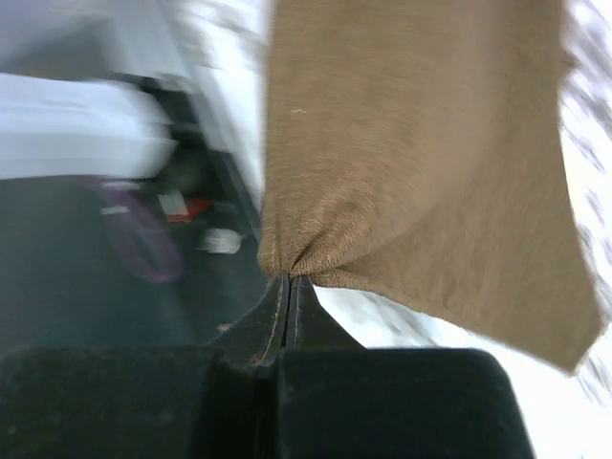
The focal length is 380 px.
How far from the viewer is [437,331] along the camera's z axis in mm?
405

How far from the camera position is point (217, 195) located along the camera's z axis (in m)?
0.440

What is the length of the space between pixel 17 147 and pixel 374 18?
30.0cm

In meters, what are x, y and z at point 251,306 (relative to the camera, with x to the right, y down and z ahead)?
(-0.066, 0.086, 0.430)

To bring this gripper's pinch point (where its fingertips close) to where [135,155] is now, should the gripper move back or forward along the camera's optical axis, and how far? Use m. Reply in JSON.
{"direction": "forward", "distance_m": 0.154}

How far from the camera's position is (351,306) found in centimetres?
41.8

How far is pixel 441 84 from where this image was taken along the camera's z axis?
33.7 centimetres

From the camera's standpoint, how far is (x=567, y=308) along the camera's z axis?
382mm

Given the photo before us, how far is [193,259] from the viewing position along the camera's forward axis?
44.0 cm

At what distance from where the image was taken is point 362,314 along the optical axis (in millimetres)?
416

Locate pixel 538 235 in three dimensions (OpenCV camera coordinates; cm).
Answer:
(23.7, 0.4, 38.3)

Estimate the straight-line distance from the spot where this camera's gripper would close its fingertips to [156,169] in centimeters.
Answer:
24.0

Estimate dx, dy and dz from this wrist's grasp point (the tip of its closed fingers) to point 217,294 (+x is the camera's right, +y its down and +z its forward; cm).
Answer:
(-10.0, 5.3, 28.6)

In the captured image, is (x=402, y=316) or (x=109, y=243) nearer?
(x=402, y=316)

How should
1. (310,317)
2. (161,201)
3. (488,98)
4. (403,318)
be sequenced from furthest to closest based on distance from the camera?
(161,201), (403,318), (488,98), (310,317)

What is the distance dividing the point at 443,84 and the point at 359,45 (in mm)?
84

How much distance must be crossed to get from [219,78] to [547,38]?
374mm

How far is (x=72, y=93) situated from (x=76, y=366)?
293 mm

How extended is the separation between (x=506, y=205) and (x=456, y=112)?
0.107 meters

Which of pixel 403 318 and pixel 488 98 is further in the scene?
pixel 403 318

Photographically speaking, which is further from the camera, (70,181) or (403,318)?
(70,181)

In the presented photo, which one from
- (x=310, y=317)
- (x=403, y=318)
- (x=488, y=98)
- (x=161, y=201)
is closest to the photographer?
(x=310, y=317)

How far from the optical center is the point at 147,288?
44.5 cm

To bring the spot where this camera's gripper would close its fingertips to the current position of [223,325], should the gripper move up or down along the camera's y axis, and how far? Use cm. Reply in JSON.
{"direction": "down", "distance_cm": 8.8}

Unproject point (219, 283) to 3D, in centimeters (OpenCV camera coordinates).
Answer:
(-10.3, 6.0, 43.6)

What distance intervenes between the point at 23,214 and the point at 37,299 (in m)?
0.109

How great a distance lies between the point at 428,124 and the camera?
0.323 meters
